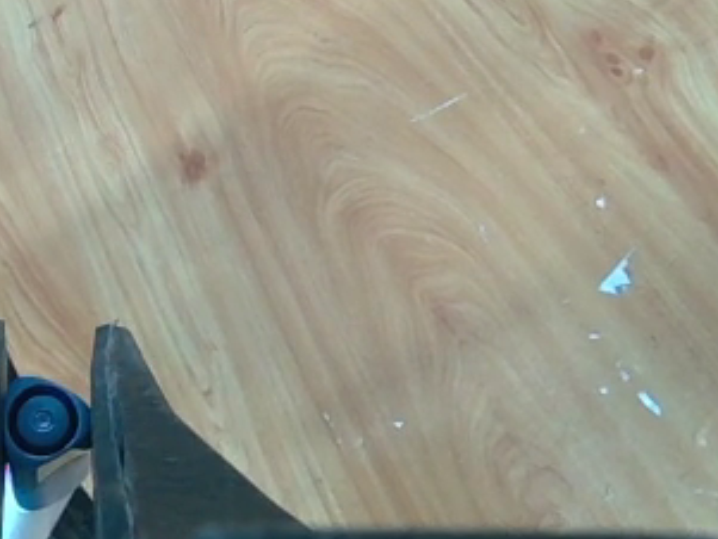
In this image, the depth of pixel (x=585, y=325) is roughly 0.368 metres.
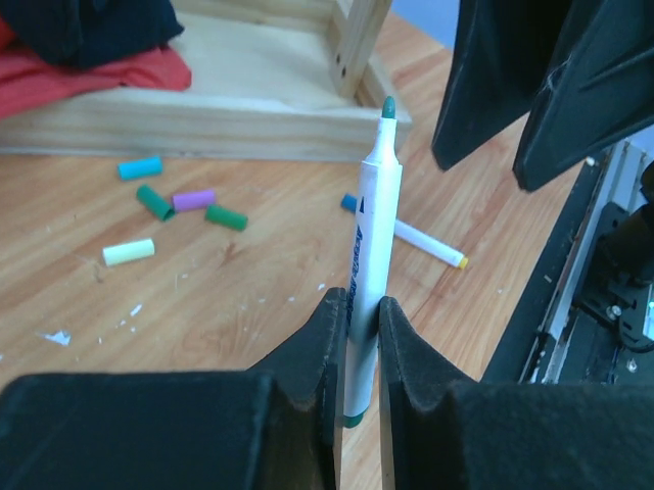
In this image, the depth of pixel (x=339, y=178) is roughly 0.412 metres.
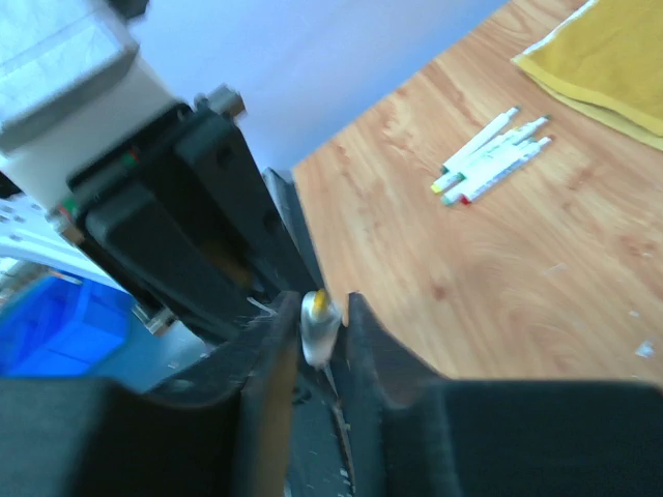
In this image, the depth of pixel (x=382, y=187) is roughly 0.560 metres.
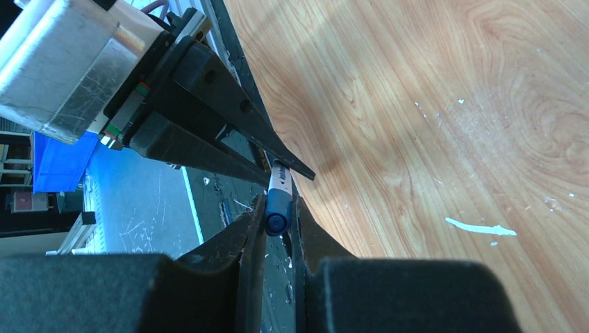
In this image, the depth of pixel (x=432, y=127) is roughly 0.185 metres.
